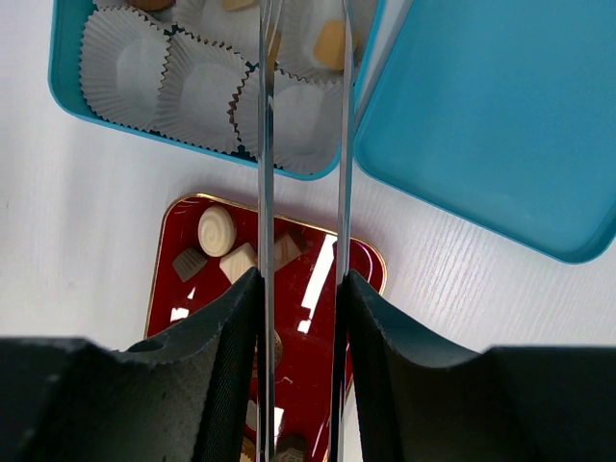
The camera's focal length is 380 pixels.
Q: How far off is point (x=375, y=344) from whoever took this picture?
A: ~3 inches
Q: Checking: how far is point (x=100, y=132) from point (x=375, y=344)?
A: ~11 inches
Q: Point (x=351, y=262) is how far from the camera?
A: ~11 inches
